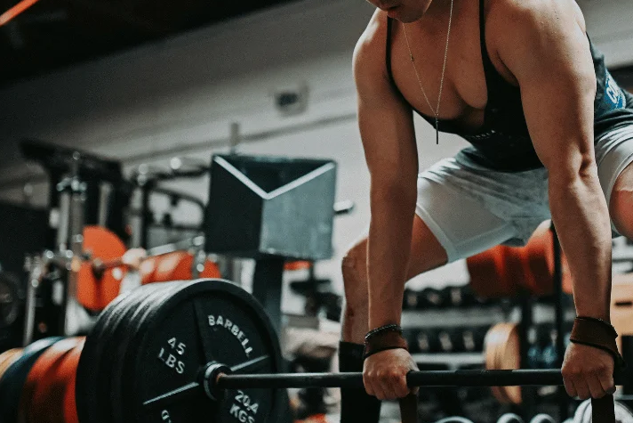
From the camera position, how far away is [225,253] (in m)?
3.47

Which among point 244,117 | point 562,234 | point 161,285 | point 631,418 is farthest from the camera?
point 244,117

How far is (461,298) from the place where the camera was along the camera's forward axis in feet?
22.5

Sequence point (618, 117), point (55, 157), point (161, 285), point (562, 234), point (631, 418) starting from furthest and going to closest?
point (55, 157) → point (631, 418) → point (161, 285) → point (618, 117) → point (562, 234)

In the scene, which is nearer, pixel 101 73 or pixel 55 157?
pixel 55 157

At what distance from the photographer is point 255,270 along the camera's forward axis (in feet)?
11.5

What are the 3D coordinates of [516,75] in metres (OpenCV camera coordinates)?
(0.38, -0.26, 1.71)

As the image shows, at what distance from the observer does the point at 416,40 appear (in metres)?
1.89

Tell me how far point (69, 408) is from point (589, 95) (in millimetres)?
2690

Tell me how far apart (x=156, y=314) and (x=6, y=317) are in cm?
487

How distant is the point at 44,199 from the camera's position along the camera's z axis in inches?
432

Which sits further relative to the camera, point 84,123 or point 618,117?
point 84,123

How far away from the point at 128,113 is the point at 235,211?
7262 mm

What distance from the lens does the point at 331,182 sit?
3.63m

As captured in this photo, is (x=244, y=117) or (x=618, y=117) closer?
(x=618, y=117)

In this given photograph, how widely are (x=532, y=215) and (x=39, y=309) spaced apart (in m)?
5.44

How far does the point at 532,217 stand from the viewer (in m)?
2.11

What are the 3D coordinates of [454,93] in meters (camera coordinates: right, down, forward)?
(0.29, -0.25, 1.90)

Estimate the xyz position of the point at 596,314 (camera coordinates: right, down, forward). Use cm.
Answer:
(47, 17, 148)

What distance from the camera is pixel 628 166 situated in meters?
1.72

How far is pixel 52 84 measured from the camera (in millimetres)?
11340

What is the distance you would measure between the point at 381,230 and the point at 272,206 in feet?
4.96

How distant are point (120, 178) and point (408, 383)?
6413mm
